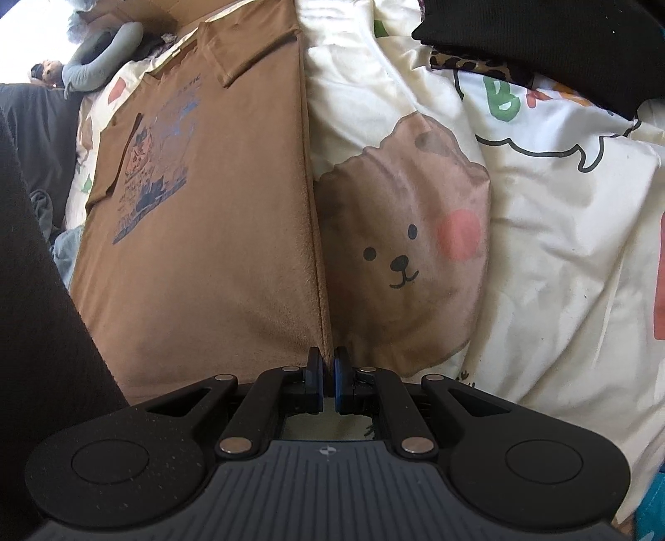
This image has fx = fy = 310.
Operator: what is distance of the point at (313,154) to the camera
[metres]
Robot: 0.271 metres
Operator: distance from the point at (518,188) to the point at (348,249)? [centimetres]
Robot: 14.4 centimetres
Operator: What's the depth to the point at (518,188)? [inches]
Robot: 7.5 inches
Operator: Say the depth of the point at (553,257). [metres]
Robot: 0.176 metres
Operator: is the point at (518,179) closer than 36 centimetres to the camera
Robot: Yes
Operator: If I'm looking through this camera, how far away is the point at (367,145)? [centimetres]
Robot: 24.6 centimetres
